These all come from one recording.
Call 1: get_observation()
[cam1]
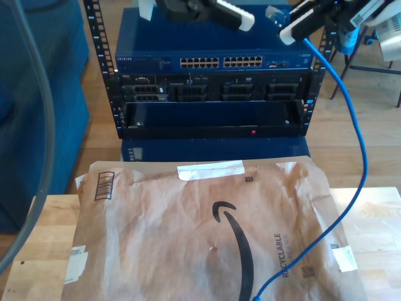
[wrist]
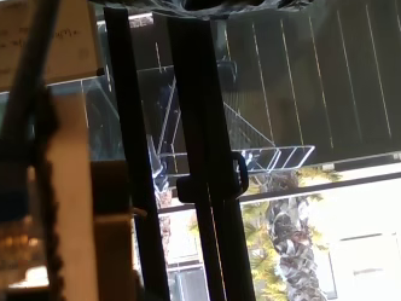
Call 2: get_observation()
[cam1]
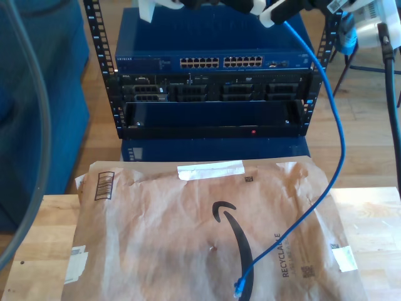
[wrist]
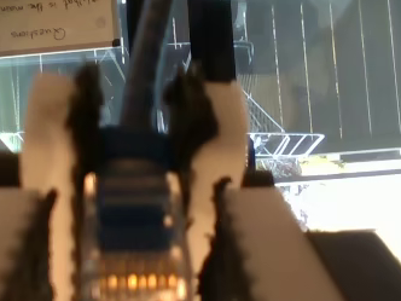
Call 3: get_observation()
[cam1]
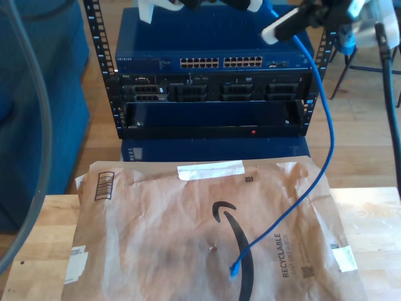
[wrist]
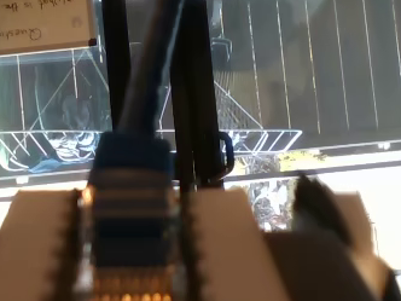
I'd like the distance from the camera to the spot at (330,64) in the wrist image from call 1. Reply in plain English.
The camera is separated from the spot at (330,64) in the wrist image from call 1 by 2.61 m.

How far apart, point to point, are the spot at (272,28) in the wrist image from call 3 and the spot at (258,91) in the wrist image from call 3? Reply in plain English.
The segment joining the spot at (272,28) in the wrist image from call 3 and the spot at (258,91) in the wrist image from call 3 has a length of 0.22 m.

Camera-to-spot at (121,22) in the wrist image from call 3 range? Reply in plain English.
Measured from the camera, the spot at (121,22) in the wrist image from call 3 is 2.41 m away.

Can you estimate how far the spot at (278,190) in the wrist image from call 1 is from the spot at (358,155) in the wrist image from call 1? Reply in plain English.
Measured in 3D, the distance from the spot at (358,155) in the wrist image from call 1 to the spot at (278,190) in the wrist image from call 1 is 0.29 m.

